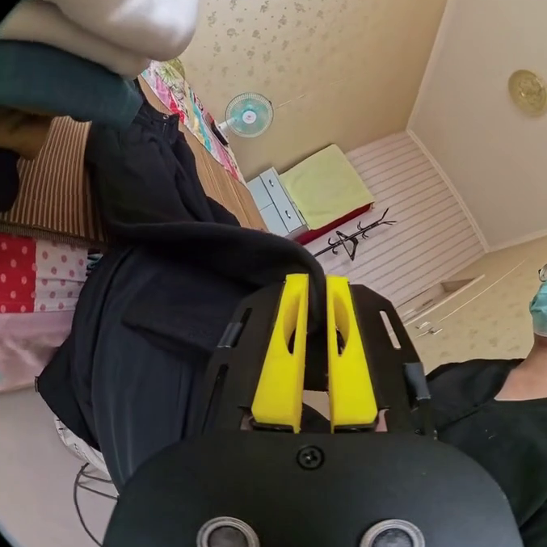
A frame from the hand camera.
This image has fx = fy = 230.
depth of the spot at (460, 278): 2.74 metres
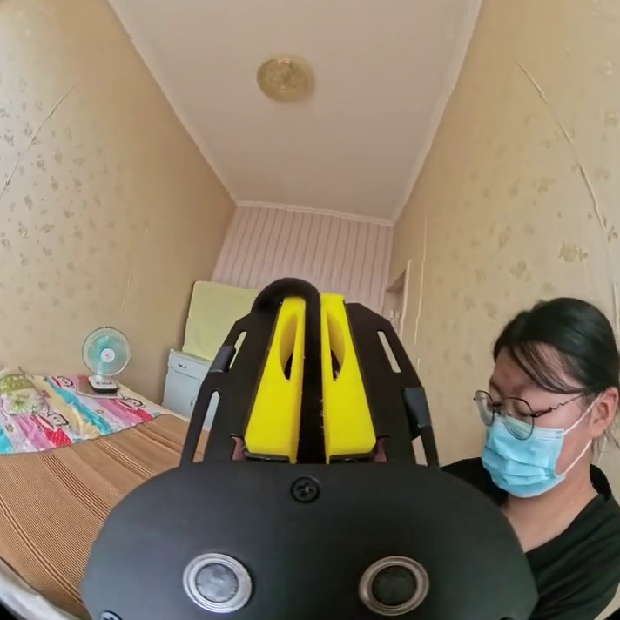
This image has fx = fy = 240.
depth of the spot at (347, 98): 1.95 metres
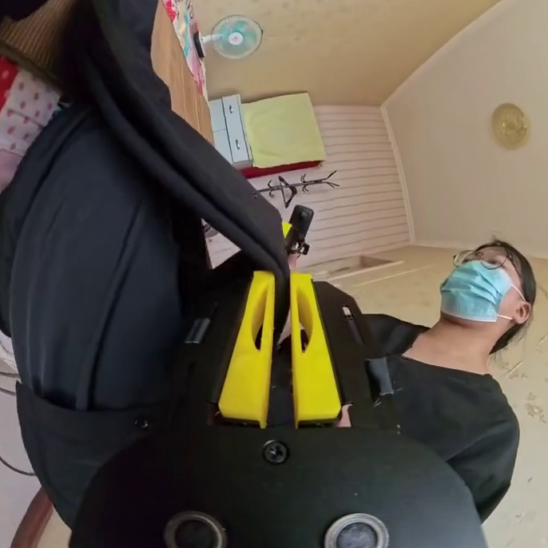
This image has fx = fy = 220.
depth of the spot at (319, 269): 4.05 metres
